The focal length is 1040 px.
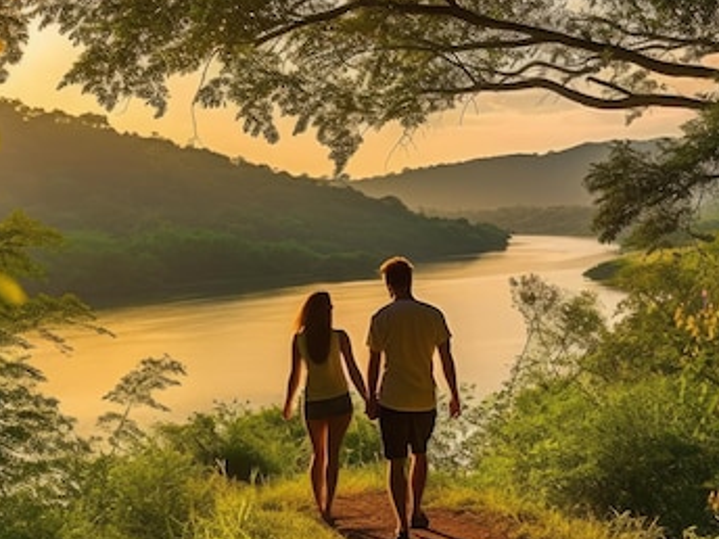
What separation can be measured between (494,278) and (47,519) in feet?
190

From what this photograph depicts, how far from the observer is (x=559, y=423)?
39.0 ft

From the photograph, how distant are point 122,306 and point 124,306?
0.15 meters

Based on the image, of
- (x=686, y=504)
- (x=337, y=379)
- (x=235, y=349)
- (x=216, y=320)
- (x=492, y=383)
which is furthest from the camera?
(x=216, y=320)

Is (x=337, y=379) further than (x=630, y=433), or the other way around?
(x=630, y=433)

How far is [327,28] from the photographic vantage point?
38.0ft

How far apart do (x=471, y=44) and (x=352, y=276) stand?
61519mm

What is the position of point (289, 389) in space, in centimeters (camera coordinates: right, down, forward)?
(-57, 97, 851)

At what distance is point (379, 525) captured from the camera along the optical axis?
8305mm

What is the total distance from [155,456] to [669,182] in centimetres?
657

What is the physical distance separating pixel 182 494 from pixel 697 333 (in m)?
3.98

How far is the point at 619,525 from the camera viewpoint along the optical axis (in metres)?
7.98

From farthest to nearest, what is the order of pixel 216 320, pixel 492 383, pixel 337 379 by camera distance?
pixel 216 320 > pixel 492 383 > pixel 337 379

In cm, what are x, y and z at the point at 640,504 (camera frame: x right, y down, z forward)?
(282, 236, 1076)

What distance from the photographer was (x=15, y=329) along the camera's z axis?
7435 millimetres

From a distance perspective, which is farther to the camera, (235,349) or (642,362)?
(235,349)

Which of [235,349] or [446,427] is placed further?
[235,349]

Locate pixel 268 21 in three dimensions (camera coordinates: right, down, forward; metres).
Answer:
(-0.77, -2.09, 8.68)

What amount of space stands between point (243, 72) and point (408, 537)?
587 cm

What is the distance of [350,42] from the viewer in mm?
12446

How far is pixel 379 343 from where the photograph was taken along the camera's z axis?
24.3 feet

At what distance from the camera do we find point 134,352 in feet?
100

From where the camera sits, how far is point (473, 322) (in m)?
39.7
